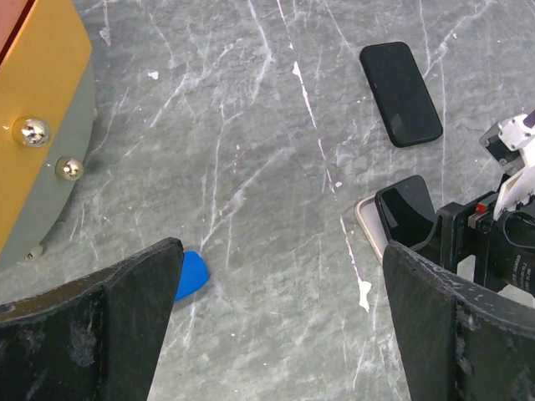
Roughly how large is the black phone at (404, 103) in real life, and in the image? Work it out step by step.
Real span ≈ 15.0 cm
Endpoints: (382, 44), (420, 143)
Span in pixels = √((420 − 382)² + (143 − 44)²) = 106 px
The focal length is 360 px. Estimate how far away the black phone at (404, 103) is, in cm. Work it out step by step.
Distance = focal length × real span ÷ span in pixels = 360 × 15.0 ÷ 106 = 50.9 cm
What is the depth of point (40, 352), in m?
0.07
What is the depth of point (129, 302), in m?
0.10
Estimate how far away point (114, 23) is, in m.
0.44
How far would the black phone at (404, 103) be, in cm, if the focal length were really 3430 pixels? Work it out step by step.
Distance = focal length × real span ÷ span in pixels = 3430 × 15.0 ÷ 106 = 485.4 cm
